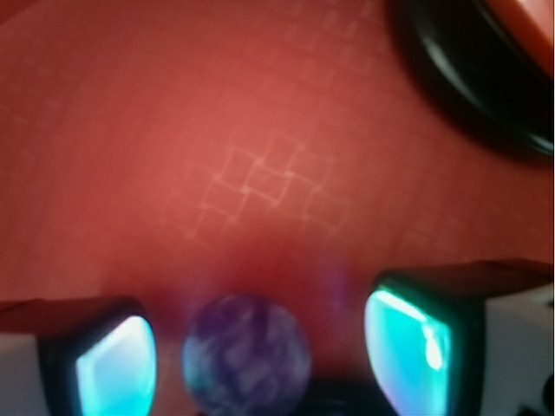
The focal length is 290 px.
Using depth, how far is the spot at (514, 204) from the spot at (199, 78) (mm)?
93 mm

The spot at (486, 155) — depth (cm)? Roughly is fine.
7 cm

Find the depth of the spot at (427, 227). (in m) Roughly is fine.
0.07 m

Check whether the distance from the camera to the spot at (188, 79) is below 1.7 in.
no

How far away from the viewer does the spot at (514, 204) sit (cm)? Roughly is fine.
7 cm

